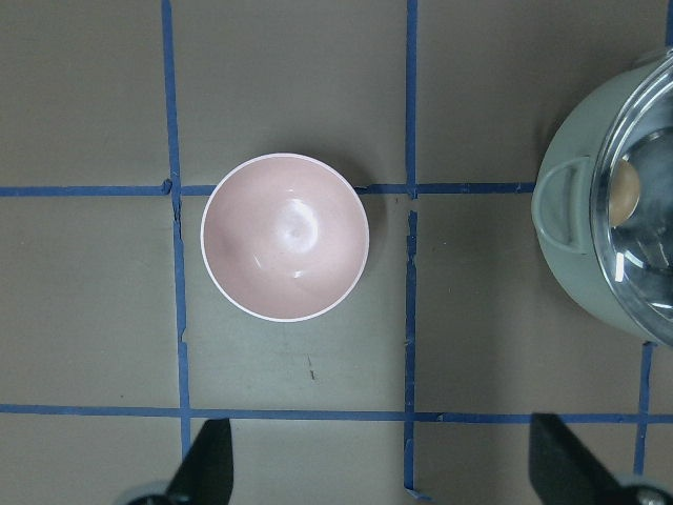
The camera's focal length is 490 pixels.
- the spot at pixel <399, 317> camera range: 50cm
- the bowl seen at <285, 237> depth estimate: 49cm
- the spot at pixel <471, 34> camera range: 47cm
- nearer of the spot at pixel <85, 61> and the spot at pixel <585, 453>: the spot at pixel <585, 453>
- foreground pick, the spot at pixel <205, 270> vs the spot at pixel <577, 218>: the spot at pixel <577, 218>
